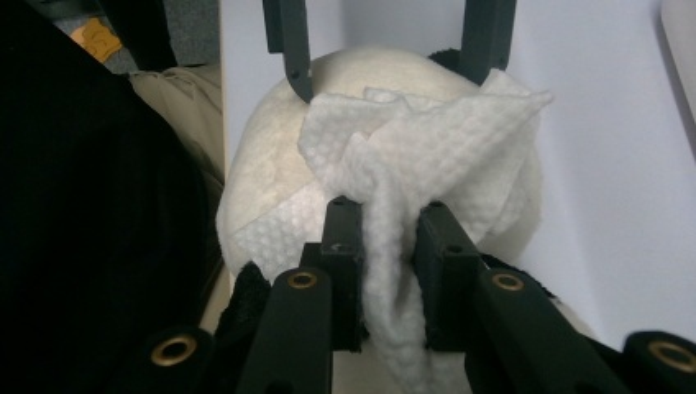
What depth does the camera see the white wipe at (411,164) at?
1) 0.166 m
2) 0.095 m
2
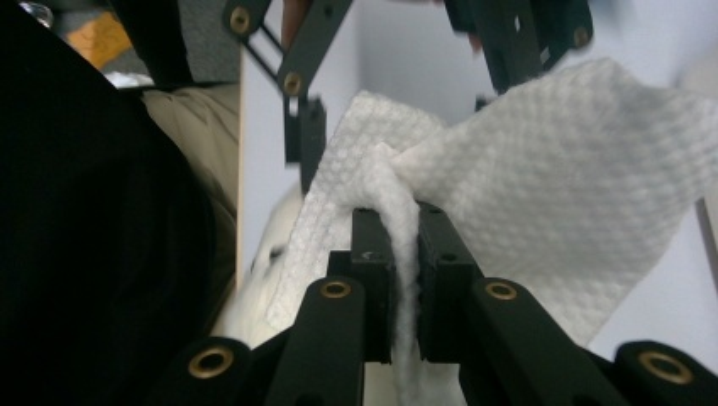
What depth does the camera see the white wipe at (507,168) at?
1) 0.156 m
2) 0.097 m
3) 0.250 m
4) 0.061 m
2
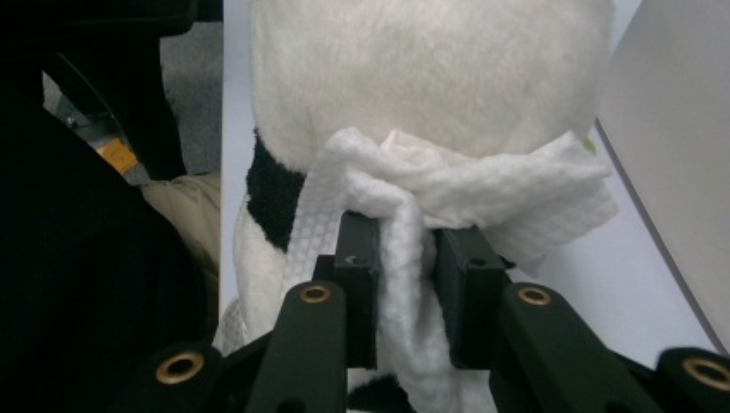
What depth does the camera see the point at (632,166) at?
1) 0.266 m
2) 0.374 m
1
